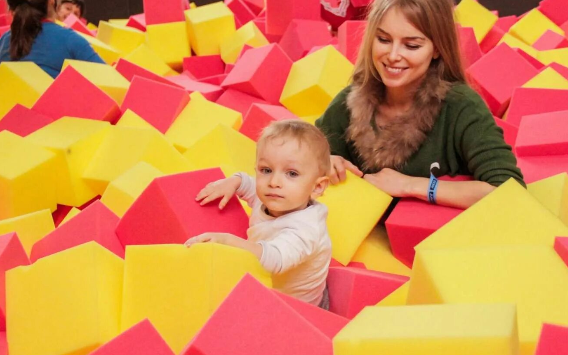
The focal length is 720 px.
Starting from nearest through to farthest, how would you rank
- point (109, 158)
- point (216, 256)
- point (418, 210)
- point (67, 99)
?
point (216, 256) < point (418, 210) < point (109, 158) < point (67, 99)

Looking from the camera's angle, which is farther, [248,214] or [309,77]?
[309,77]

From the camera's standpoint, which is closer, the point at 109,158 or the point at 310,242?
the point at 310,242

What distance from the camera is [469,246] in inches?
49.2

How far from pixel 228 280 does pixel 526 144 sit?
0.94 m

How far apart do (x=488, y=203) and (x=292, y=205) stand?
36cm

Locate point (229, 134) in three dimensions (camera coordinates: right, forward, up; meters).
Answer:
(-0.14, 1.82, 0.11)

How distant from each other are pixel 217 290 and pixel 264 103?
4.18 feet

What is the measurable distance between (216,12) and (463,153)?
6.50 feet

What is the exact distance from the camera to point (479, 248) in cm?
111

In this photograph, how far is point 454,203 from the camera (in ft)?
4.96

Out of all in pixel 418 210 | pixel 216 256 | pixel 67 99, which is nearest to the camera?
pixel 216 256

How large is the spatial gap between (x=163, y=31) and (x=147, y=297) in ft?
7.62

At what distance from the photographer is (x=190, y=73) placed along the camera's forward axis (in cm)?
318

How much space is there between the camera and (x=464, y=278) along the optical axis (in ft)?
3.44

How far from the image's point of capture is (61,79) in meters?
2.14

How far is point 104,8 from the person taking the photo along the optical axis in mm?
4587

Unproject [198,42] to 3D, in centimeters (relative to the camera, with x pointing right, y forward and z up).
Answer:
(-39, 327, 61)

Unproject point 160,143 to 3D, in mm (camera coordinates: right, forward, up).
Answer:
(-311, 1809, 86)

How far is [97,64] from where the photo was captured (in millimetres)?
2394

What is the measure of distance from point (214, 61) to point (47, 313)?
7.10 ft

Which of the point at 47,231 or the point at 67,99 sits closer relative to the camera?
the point at 47,231

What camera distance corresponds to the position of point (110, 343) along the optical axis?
1.06 meters
